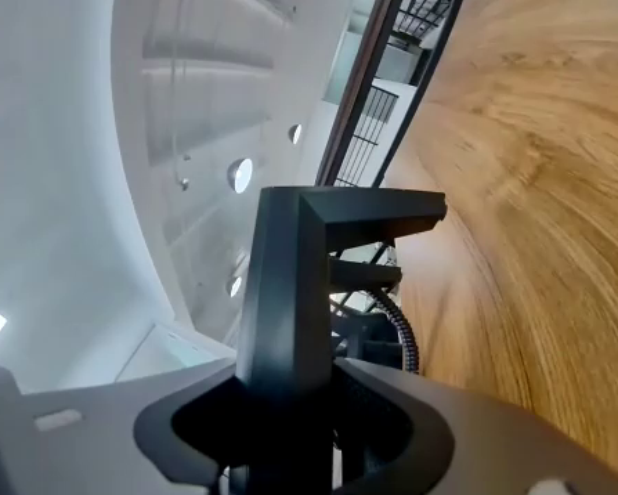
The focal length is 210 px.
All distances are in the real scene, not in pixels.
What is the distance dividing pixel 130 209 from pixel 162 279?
903 millimetres

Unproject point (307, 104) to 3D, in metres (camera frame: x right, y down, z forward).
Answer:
(0.012, -4.034, 5.289)

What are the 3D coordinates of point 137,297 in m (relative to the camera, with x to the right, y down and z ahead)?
(-2.269, 0.652, 2.210)

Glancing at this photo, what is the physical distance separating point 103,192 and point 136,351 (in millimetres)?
2291

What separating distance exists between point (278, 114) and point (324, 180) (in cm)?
599.8

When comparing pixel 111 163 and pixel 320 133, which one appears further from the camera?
pixel 320 133

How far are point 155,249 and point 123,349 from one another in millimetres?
1761

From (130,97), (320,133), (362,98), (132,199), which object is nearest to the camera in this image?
(362,98)

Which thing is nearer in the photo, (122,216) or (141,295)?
(122,216)

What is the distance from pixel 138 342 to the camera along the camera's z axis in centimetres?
225.1

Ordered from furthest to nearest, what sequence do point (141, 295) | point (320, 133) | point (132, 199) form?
point (320, 133) > point (141, 295) > point (132, 199)

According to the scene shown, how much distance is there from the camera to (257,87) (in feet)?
14.416

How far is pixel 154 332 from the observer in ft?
7.836

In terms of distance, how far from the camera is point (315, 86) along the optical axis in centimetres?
492.3

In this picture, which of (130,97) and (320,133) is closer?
(130,97)

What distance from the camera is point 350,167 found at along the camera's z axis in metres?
6.232

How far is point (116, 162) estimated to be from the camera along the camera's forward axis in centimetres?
98.9

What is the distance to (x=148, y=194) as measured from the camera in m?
1.316

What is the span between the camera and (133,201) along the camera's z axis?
1.192m

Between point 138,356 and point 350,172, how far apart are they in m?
6.721

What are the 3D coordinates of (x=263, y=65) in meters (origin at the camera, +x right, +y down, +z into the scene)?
(-1.039, -4.513, 4.192)

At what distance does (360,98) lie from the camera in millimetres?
636

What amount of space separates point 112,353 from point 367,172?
23.182ft
